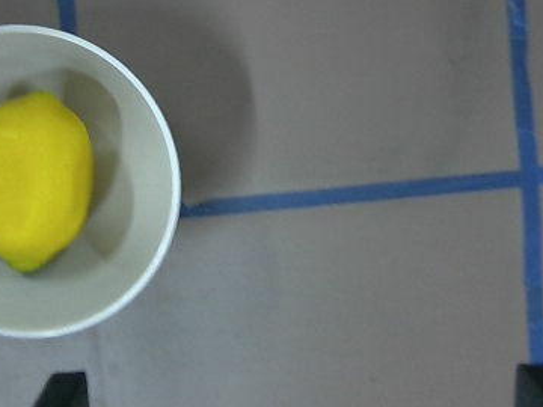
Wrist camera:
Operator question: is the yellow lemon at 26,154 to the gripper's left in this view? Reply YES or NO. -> YES.
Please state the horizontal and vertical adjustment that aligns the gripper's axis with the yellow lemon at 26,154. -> Left: 11.9 cm; up: 2.6 cm.
